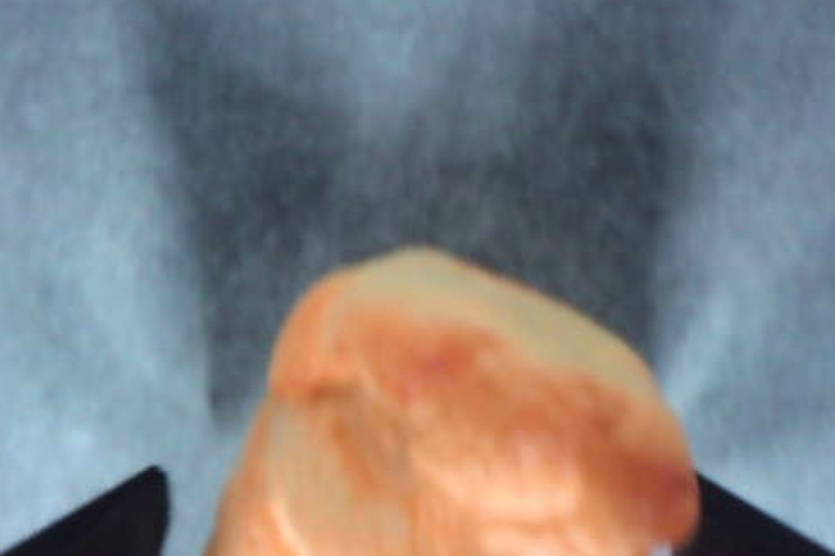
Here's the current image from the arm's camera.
the golden-orange bread at (464, 464) left/right from fingers: Right by 5 mm.
the golden-orange bread at (464, 464) distance from viewpoint: 85 mm.
wrist-cam vertical offset from the tool axis to the golden-orange bread at (464, 464): Up by 25 mm.
